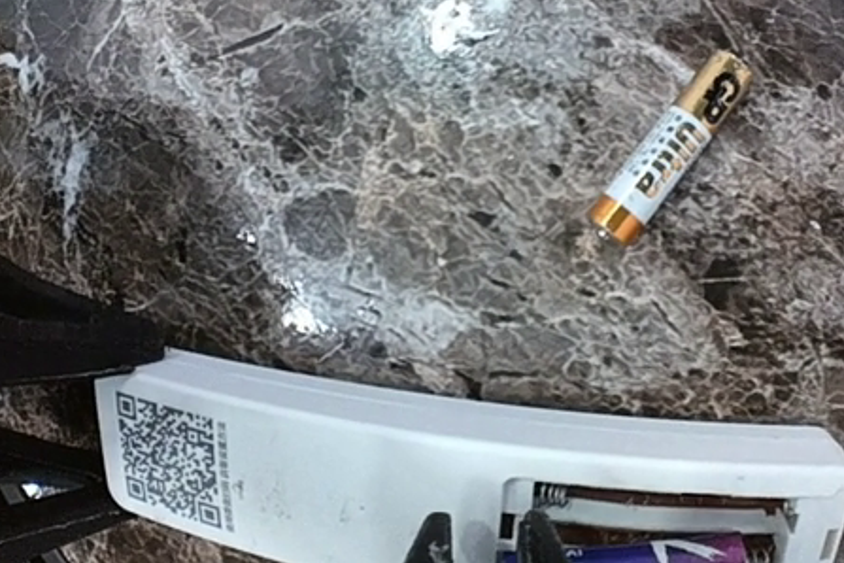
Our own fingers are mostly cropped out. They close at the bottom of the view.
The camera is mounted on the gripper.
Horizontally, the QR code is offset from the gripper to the left.
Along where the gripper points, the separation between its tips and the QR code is 0.7 inches.
